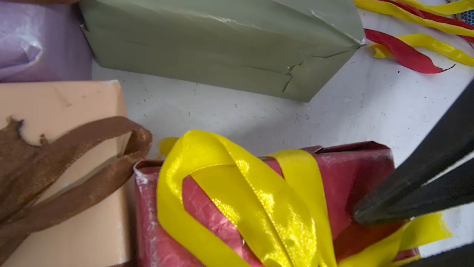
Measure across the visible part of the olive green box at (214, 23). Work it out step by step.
Real size ≈ 17.1 cm
Edge pixels: (85, 23), (361, 23)
Size in the image = 361 − 85 = 276 px
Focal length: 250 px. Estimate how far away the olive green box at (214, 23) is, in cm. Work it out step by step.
Distance from the camera = focal length × real size ÷ size in the image = 250 × 17.1 ÷ 276 = 15.5 cm
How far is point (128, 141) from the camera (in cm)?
10.7
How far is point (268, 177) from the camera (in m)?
0.10
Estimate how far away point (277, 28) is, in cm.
14.9
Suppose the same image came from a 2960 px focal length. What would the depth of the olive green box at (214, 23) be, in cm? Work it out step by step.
Distance from the camera = focal length × real size ÷ size in the image = 2960 × 17.1 ÷ 276 = 183.4 cm
